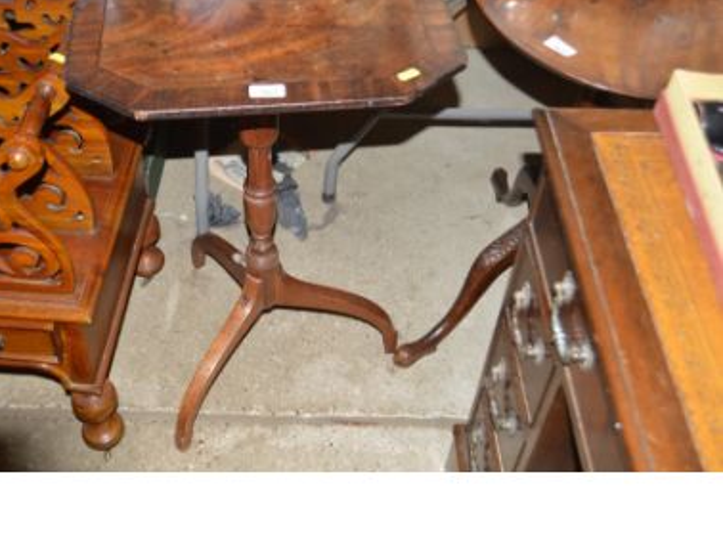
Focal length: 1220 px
Query: need width of the turned table leg located at (261,278)
A rough figure will do.
Result: 1 ft, roughly.
Query: What is the depth value of the wooden side table located at (259,75)? A rough figure will do.
Result: Estimated at 5 ft.
